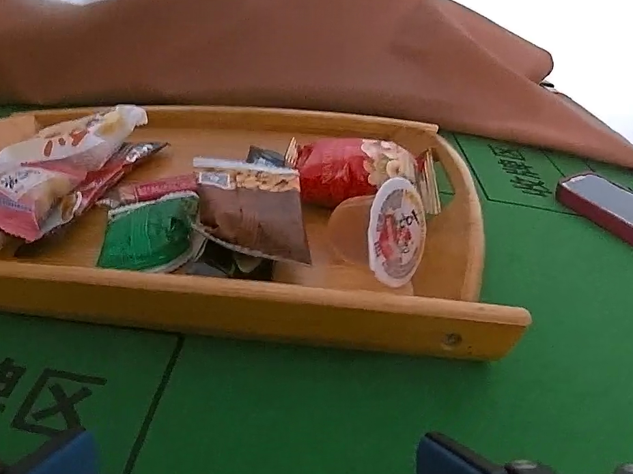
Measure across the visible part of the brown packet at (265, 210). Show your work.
Real size: about 4.6 cm
Opposite edges: (200, 208), (301, 212)
Size in pixels = sqrt((301 - 200)^2 + (212 - 208)^2) = 101 px
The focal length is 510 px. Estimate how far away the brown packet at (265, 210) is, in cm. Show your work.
Depth = focal length * real size / size in pixels = 510 * 4.6 / 101 = 23.2 cm
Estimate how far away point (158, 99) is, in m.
0.481
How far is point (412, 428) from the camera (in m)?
0.175
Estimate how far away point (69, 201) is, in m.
0.258
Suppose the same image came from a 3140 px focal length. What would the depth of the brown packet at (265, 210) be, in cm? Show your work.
Depth = focal length * real size / size in pixels = 3140 * 4.6 / 101 = 143.0 cm
